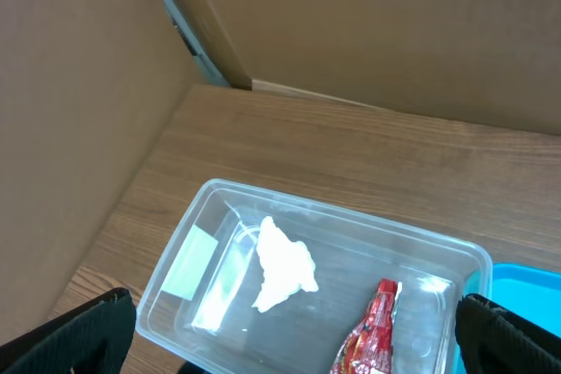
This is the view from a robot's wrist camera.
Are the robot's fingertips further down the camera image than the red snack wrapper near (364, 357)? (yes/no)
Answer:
no
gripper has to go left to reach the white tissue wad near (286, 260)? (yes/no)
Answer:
yes
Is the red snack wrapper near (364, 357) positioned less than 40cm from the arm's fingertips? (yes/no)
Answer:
yes
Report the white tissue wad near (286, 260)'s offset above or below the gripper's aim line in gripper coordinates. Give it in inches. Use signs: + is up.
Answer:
-6.9
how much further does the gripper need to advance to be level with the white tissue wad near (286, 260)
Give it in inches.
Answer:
9.7
